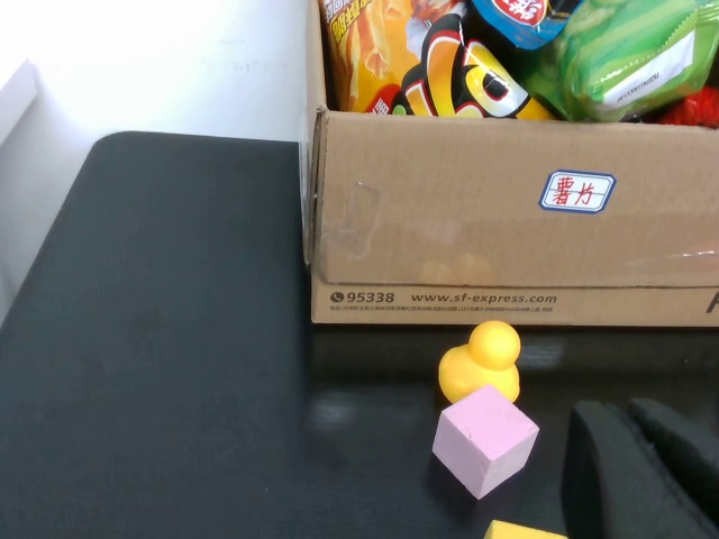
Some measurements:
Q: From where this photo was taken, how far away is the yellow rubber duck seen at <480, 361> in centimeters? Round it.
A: 39
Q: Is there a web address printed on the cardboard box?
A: Yes, a web address is printed along the lower part of the box.
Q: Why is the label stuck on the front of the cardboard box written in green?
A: The writing on that label is actually red, not green.
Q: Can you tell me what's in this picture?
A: A cardboard box filled with colourful snack bags sits on a dark surface, with a yellow rubber duck, a pink cube and part of a yellow object in front of it.
